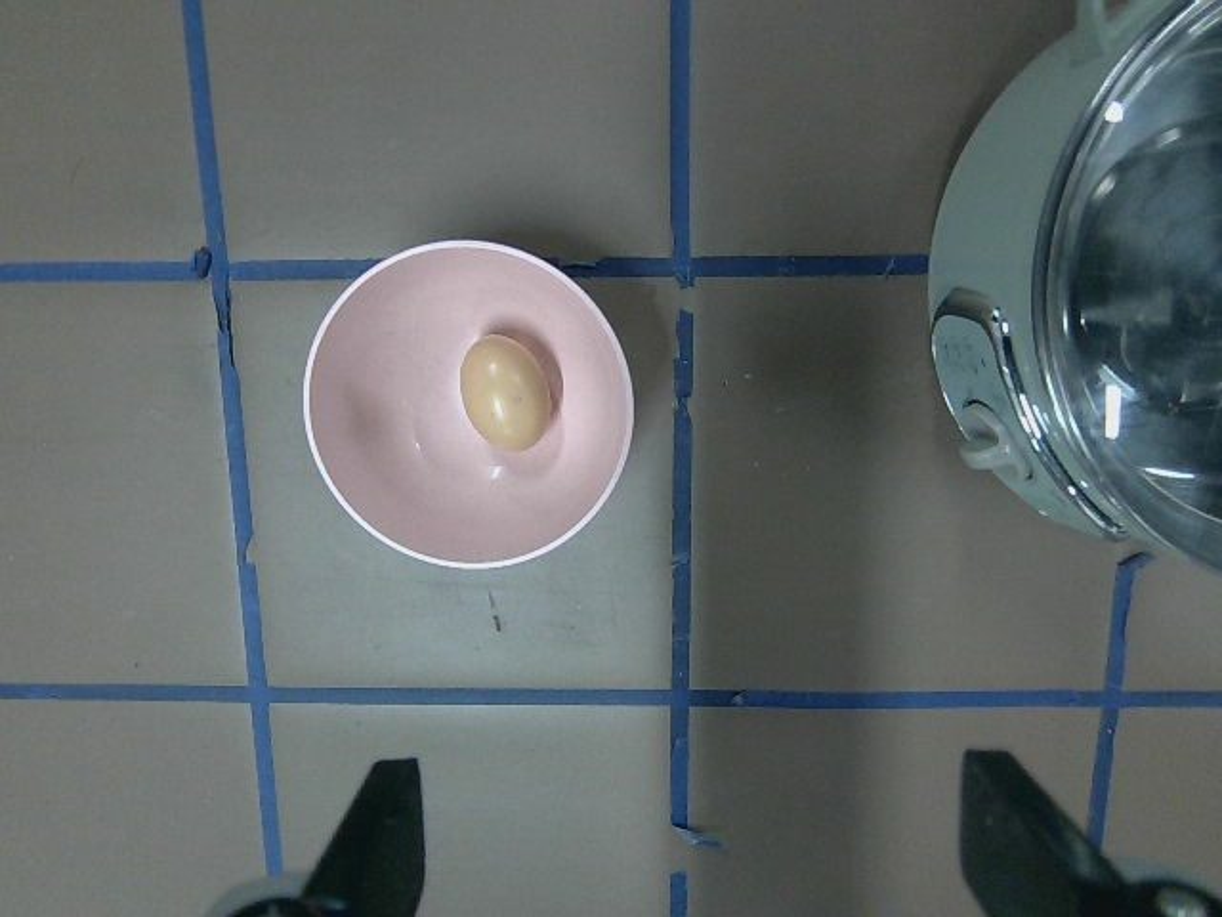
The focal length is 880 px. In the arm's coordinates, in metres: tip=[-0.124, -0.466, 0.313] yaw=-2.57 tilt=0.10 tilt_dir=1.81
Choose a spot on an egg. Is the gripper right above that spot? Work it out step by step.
Egg: at (506, 396)
Where the gripper would land: (658, 452)
Error right in the picture ≈ -0.074 m
Error up in the picture ≈ 0.035 m
Picture right, in the arm's axes = (cos(yaw), sin(yaw)) = (cos(-2.57), sin(-2.57)) = (-0.841, -0.541)
Picture up, in the arm's axes = (-sin(yaw), cos(yaw)) = (0.541, -0.841)
Move = error right * picture right + error up * picture up = -0.074 * (-0.841, -0.541) + 0.035 * (0.541, -0.841) = (0.081, 0.011) m
New position = tip + move = (-0.124, -0.466) + (0.081, 0.011) = (-0.043, -0.455) m
Distance to move = sqrt(0.081^2 + 0.011^2) = 0.082 m
Lined up (within 0.02 m)? 0.082 >= 0.02, so no
